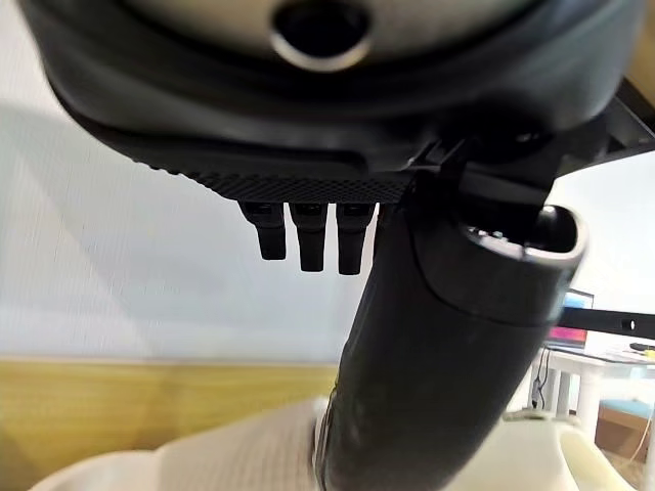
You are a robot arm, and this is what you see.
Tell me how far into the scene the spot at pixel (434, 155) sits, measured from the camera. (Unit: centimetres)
The camera is 6.1 cm from the spot at pixel (434, 155).

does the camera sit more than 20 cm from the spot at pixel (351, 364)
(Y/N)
N

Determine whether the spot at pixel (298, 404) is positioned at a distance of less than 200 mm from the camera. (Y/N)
Y

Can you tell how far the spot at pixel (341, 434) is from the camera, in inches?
Depth: 3.4 in.

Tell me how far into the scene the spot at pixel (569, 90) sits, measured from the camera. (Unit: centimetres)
Somewhere near 5.1 cm.

